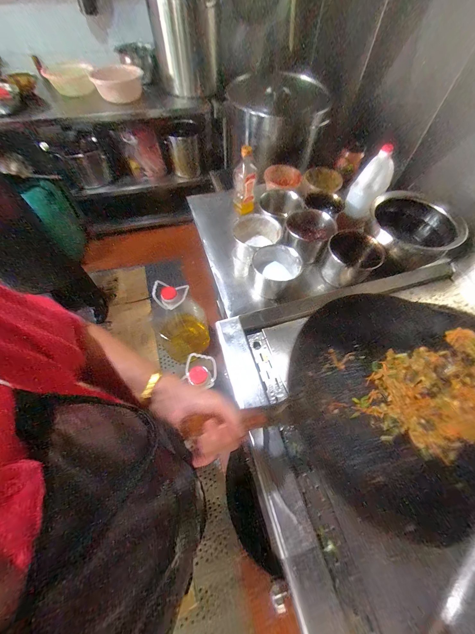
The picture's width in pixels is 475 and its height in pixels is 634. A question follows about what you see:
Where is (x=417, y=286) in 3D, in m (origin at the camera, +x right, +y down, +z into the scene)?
(0.588, -0.100, 0.803)

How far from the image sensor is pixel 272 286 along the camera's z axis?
74.0cm

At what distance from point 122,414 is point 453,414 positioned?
555mm

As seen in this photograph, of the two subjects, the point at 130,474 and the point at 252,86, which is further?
the point at 252,86

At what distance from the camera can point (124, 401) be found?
0.345 m

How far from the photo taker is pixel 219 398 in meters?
0.343

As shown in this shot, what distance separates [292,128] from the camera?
1.037m

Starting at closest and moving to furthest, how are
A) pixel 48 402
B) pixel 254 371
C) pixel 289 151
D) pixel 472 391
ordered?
pixel 48 402 < pixel 472 391 < pixel 254 371 < pixel 289 151

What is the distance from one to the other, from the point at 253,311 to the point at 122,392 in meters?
0.438

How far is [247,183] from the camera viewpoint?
0.875 meters

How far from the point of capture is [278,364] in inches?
25.67

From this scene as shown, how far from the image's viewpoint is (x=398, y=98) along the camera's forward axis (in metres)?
0.888

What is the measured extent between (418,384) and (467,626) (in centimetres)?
44.7

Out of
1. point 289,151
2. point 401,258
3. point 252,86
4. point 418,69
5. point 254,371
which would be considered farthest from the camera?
point 289,151

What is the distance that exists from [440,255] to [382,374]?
439 millimetres

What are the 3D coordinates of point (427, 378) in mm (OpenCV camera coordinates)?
(369, 119, 480)

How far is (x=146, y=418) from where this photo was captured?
34.8 centimetres

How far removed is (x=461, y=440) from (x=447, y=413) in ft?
0.148

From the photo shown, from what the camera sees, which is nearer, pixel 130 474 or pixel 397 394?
pixel 130 474

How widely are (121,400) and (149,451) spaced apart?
0.081 meters

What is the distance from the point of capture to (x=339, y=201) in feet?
2.865

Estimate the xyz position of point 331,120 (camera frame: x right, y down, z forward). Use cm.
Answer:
(38.1, -79.5, 99.6)

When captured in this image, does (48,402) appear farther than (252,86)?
No
